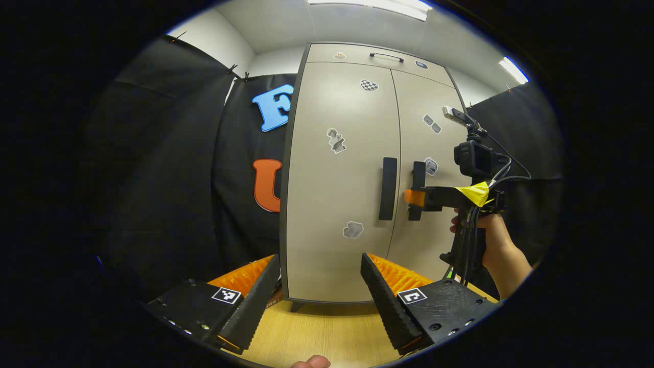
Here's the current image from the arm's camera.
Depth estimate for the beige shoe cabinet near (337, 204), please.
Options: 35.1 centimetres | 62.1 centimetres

35.1 centimetres

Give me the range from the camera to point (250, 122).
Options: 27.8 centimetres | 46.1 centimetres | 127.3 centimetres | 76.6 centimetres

76.6 centimetres

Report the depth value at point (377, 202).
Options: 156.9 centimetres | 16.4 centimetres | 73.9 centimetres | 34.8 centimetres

34.8 centimetres

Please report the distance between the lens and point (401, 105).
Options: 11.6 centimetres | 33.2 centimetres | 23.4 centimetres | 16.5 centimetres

33.2 centimetres

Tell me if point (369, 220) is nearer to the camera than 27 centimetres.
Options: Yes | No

No

